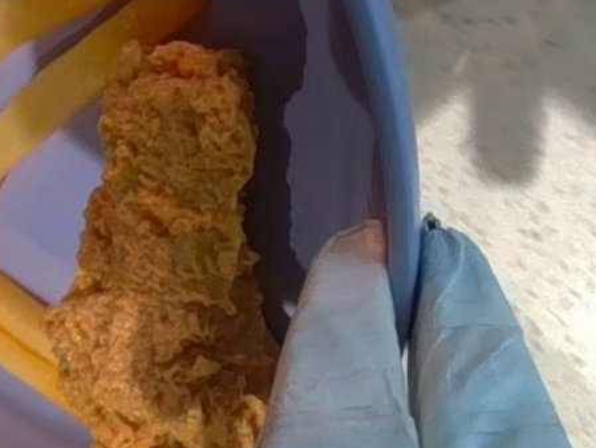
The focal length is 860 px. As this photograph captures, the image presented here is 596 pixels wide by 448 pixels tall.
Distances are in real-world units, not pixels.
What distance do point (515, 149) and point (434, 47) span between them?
0.038 meters

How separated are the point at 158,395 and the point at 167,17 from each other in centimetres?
6.7

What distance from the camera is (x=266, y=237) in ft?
0.539

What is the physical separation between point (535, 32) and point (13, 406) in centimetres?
17.0

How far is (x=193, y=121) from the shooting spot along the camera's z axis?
0.149 metres

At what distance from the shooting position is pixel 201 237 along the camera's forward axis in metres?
0.153

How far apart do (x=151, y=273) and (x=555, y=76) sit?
139mm

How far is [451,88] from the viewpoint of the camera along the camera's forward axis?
0.835ft

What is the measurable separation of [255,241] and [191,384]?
3.2 cm

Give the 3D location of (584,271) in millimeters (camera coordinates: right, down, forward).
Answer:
(87, 15, 256)

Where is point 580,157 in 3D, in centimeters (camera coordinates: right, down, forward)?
(8.1, -1.9, 24.4)

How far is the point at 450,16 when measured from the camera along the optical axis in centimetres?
24.7

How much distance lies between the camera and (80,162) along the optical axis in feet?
0.599

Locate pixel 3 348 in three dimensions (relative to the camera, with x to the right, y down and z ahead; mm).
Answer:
(-69, 30, 200)

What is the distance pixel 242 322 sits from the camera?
15.7cm

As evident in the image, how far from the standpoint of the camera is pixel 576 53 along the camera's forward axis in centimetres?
23.4

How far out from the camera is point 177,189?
15.2 cm
